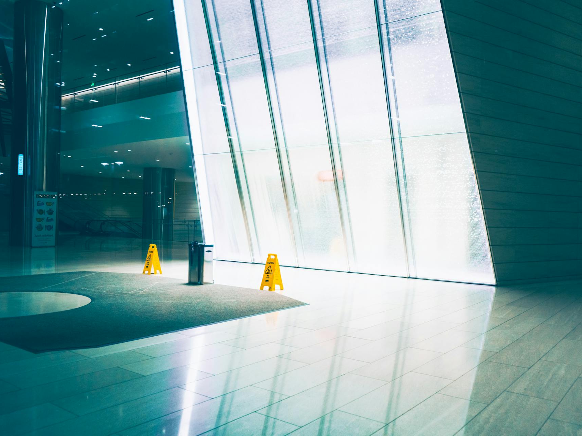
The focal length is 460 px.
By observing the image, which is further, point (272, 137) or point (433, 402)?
point (272, 137)

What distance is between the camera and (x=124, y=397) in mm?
3607

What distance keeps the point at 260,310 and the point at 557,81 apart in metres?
9.21

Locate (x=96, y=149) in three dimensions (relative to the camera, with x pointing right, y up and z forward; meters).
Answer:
(-9.73, 3.45, 23.22)

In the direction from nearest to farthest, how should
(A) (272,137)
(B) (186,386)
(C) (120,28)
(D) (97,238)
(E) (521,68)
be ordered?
1. (B) (186,386)
2. (E) (521,68)
3. (A) (272,137)
4. (C) (120,28)
5. (D) (97,238)

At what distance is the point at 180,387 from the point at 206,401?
0.42 metres

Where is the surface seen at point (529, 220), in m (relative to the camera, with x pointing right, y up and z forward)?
(5.42, -0.05, 10.36)

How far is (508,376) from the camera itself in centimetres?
425

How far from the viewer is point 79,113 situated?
74.6 feet

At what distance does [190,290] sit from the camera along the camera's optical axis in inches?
350

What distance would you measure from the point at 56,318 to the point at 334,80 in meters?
8.26

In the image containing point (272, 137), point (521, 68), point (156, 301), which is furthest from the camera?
point (272, 137)

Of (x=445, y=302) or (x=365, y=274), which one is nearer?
(x=445, y=302)

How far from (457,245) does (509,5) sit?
5477 mm

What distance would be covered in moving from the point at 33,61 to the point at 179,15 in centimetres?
792

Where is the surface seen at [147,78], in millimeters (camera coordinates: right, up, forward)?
(-6278, 6114, 20189)

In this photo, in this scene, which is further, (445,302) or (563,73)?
(563,73)

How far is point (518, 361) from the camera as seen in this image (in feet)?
15.5

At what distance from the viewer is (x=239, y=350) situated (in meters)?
5.02

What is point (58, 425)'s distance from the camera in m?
3.09

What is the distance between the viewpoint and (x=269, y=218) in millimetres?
13740

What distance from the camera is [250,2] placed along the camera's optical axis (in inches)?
487

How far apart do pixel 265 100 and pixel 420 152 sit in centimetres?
472
